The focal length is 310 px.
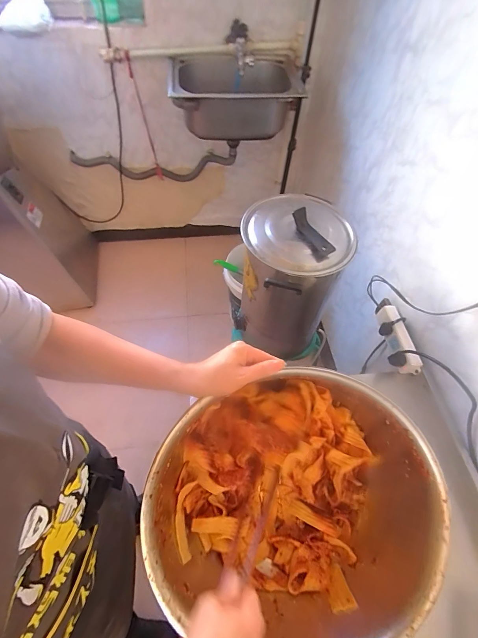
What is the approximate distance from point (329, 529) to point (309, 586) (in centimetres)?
8.3

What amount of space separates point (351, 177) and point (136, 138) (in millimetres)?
951

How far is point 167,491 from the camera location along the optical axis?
18.24 inches

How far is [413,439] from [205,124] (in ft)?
3.747

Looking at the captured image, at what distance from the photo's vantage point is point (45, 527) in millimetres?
256

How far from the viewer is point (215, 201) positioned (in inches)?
67.12

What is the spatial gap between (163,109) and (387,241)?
105.0 cm

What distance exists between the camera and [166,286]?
203.9 centimetres

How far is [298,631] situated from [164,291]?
71.39 inches

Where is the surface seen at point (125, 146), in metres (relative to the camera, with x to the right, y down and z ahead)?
(-0.505, -0.770, 1.395)

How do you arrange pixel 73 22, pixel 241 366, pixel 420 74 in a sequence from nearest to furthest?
1. pixel 241 366
2. pixel 420 74
3. pixel 73 22

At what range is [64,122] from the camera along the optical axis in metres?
1.289

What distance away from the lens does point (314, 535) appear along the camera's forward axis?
51.0 centimetres

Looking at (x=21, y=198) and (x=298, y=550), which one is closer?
(x=298, y=550)

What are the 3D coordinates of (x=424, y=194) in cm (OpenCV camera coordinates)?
(42.9, -28.7, 72.5)

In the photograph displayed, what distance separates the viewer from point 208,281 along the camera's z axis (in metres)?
1.976

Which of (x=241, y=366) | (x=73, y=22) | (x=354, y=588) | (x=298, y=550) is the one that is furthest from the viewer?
(x=73, y=22)

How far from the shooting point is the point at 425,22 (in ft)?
2.001

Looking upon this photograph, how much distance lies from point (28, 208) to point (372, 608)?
1.510 meters

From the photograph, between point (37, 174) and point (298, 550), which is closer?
point (298, 550)

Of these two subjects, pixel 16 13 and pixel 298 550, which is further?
pixel 16 13

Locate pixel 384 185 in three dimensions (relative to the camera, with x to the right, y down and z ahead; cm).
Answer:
(39.7, -36.4, 85.4)

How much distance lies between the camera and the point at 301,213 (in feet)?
2.187
